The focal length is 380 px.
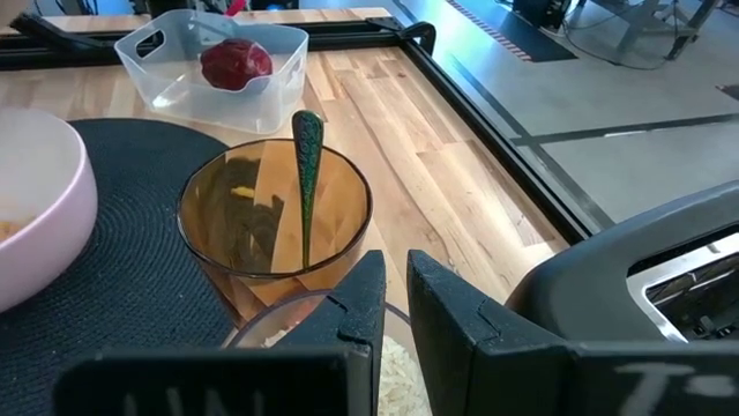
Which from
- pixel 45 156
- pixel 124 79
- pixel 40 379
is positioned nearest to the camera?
pixel 40 379

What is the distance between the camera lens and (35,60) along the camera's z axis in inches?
20.21

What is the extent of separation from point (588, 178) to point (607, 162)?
21.3cm

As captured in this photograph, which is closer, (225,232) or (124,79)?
(225,232)

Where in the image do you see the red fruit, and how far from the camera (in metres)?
[233,62], 0.461 metres

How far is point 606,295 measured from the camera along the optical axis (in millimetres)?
153

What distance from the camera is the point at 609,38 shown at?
2.971 metres

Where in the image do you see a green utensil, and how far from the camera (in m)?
(308, 156), 0.205 m

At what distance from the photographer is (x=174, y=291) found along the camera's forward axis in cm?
30.9

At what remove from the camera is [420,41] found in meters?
0.670

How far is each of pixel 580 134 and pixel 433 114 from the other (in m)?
1.929

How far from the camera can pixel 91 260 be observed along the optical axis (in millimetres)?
322

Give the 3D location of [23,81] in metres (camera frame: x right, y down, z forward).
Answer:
(-0.455, -0.165, 0.497)

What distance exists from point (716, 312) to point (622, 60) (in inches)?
130.75

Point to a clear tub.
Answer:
(278, 72)

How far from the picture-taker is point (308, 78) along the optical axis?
0.571 meters

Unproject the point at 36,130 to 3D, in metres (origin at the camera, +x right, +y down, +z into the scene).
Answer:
(-0.277, -0.064, 0.313)

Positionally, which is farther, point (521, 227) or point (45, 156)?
point (521, 227)

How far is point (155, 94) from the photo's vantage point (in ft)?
1.491

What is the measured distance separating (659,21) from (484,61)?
1436mm
